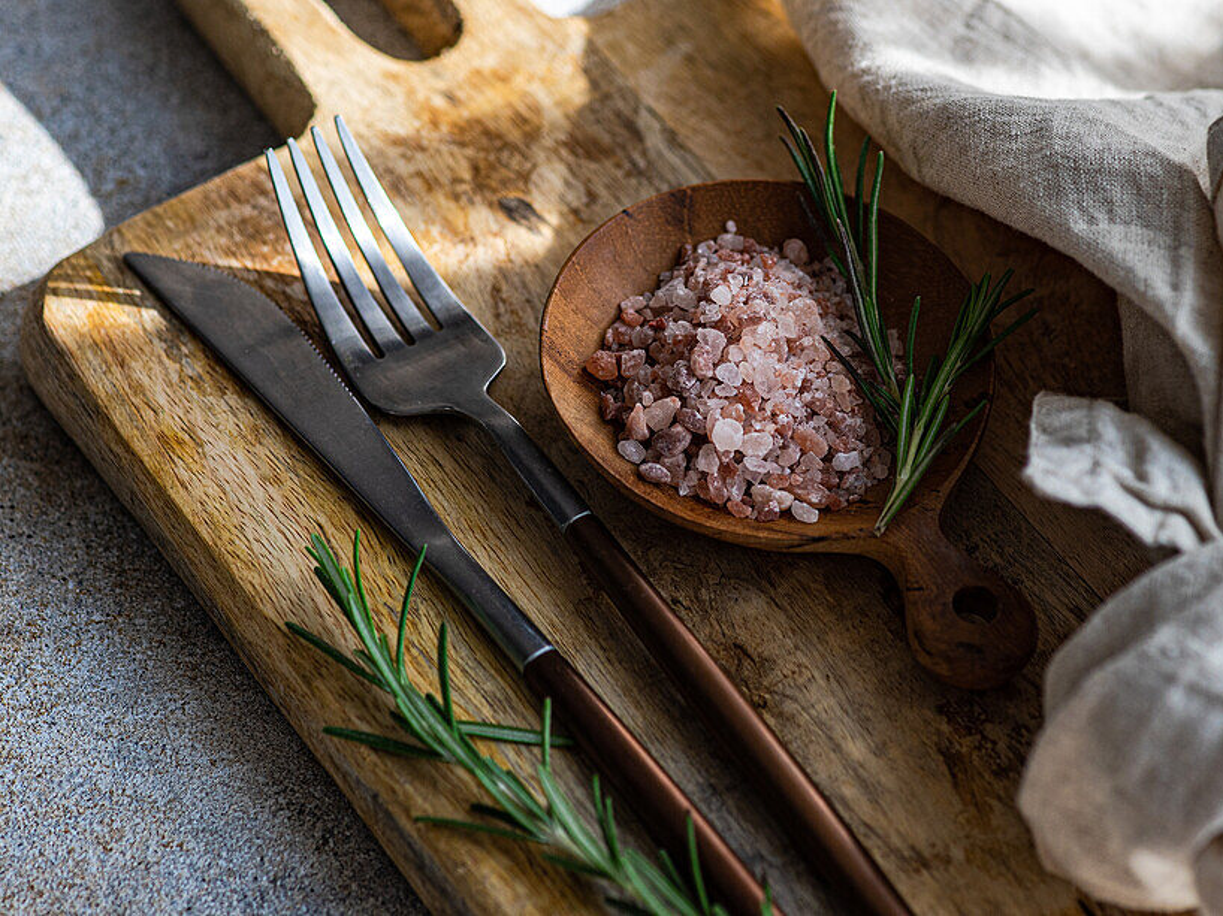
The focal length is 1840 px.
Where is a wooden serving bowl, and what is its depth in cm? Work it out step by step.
Pixel: (911, 546)
Edge pixels: (610, 220), (1030, 655)
Size in the image = √((1030 − 610)² + (655 − 220)²) = 605 px
Physical size ≈ 11.7 cm
Depth = focal length × physical size ÷ size in the image = 1840 × 11.7 ÷ 605 = 35.6 cm
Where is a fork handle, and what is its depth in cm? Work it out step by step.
Pixel: (701, 677)
Edge pixels: (483, 407), (888, 915)
Size in the image = √((888 − 483)² + (915 − 407)²) = 650 px
Physical size ≈ 11.5 cm
Depth = focal length × physical size ÷ size in the image = 1840 × 11.5 ÷ 650 = 32.6 cm
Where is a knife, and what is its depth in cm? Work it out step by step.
Pixel: (416, 528)
Edge pixels: (160, 257), (761, 909)
Size in the image = √((761 − 160)² + (909 − 257)²) = 887 px
Physical size ≈ 17.0 cm
Depth = focal length × physical size ÷ size in the image = 1840 × 17.0 ÷ 887 = 35.3 cm
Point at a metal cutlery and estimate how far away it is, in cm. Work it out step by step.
Pixel: (464, 387)
Edge pixels: (274, 157), (891, 913)
Size in the image = √((891 − 274)² + (913 − 157)²) = 976 px
Physical size ≈ 19.4 cm
Depth = focal length × physical size ÷ size in the image = 1840 × 19.4 ÷ 976 = 36.6 cm
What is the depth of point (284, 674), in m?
0.338
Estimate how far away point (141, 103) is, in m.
0.450
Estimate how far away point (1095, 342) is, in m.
0.382
